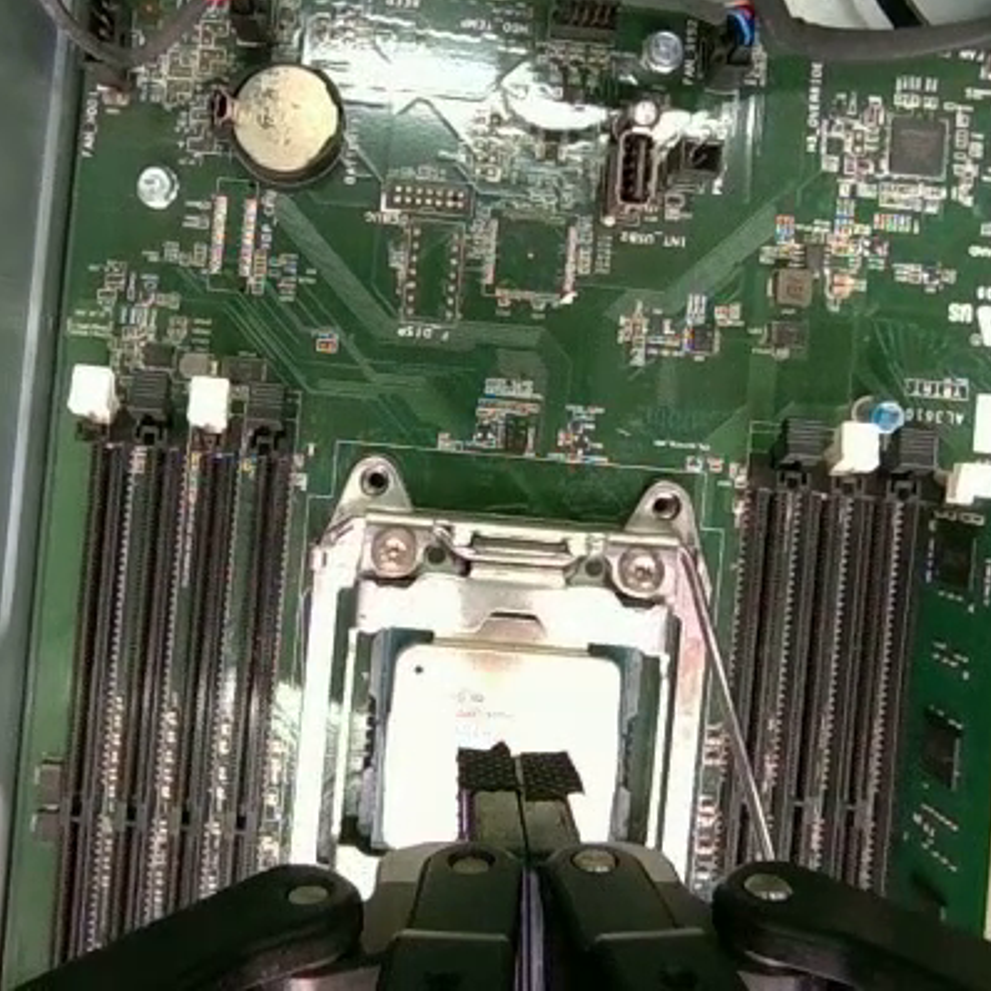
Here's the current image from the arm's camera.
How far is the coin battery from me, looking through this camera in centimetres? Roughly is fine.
18 centimeters
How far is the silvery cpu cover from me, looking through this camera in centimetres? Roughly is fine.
18 centimeters
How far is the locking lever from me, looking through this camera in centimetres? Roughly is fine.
19 centimeters
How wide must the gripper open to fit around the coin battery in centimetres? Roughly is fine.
2 centimeters
